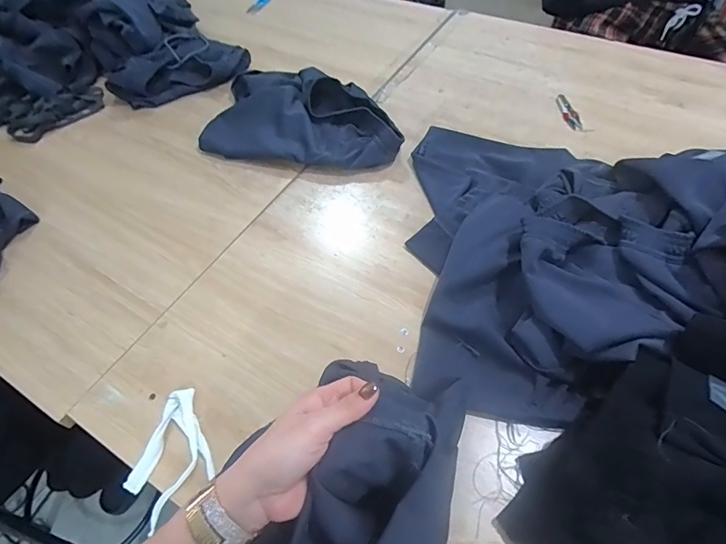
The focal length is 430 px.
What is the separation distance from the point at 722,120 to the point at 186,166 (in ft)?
3.218

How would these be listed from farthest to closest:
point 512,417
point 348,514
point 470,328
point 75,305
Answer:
1. point 75,305
2. point 470,328
3. point 512,417
4. point 348,514

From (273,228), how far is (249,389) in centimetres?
26.3

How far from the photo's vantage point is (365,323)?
58.1cm

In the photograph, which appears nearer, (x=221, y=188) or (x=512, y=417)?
(x=512, y=417)

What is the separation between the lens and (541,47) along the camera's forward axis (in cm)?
93.0

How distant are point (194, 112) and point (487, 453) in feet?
2.657

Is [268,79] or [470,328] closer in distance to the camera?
[470,328]

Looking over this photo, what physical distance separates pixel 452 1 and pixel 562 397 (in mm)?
1858

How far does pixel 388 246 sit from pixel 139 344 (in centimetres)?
38.1

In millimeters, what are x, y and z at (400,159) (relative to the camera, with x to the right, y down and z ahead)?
(67, -202, 761)

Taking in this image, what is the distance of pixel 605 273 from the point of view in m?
0.526

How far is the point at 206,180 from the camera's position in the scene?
0.759 metres

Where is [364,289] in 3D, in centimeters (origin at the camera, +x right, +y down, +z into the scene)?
(0.3, 2.6, 61.7)

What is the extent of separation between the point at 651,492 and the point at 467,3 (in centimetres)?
194.5

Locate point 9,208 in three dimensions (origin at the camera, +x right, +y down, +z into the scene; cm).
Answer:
(-58.5, -10.5, 70.4)

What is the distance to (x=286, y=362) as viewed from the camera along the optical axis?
0.554m

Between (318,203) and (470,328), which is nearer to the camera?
(470,328)

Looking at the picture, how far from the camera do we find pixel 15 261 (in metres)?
0.664

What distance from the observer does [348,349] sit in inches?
22.16

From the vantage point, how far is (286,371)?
551mm

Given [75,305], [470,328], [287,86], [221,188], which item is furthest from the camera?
[287,86]

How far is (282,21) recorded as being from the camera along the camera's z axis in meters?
1.166
